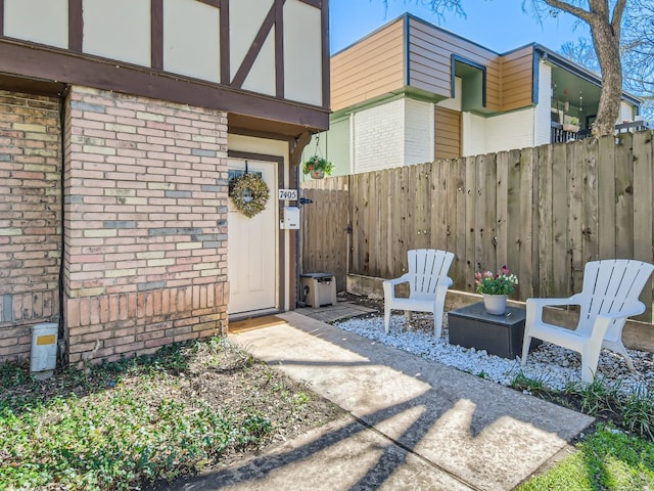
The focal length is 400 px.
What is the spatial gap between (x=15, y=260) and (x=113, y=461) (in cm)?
230

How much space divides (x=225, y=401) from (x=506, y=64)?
403 inches

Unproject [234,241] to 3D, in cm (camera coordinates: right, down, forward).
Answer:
(-114, -4, 496)

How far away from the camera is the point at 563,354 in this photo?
12.5 feet

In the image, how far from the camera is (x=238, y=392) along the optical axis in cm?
291

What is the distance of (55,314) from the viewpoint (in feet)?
11.7

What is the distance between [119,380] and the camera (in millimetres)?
3094

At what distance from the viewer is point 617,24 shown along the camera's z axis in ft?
20.5

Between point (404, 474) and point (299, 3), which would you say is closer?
point (404, 474)

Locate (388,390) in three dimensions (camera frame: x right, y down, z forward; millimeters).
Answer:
(458, 1072, 2973)

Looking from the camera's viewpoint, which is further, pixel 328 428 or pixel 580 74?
pixel 580 74

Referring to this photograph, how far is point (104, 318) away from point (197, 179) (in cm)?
149

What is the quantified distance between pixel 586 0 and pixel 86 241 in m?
8.09

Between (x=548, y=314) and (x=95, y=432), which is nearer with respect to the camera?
(x=95, y=432)

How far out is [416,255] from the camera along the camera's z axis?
494cm

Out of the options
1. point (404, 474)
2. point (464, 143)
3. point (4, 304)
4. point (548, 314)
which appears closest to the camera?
point (404, 474)

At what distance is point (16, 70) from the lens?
9.86 ft

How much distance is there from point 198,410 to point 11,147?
2.71 m

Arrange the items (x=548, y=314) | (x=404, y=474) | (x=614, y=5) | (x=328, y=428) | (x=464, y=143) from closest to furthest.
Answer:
(x=404, y=474) → (x=328, y=428) → (x=548, y=314) → (x=614, y=5) → (x=464, y=143)

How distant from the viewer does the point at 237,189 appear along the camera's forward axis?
4.83 metres

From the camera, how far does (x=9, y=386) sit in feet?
9.87

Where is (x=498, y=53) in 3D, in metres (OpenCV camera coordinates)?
(4.18, -4.68, 9.79)

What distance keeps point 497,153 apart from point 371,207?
2226 millimetres
